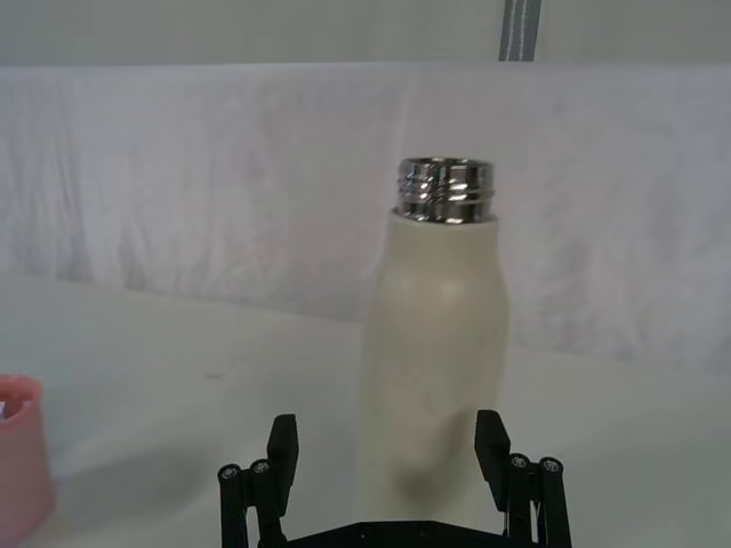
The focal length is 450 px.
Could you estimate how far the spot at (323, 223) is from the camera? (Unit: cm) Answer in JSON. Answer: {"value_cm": 58.3}
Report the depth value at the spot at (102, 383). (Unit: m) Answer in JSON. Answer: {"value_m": 0.418}
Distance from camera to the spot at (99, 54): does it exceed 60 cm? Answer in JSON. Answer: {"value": true}
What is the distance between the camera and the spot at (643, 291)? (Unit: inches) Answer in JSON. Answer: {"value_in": 19.9}
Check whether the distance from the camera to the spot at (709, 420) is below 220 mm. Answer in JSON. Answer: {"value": false}
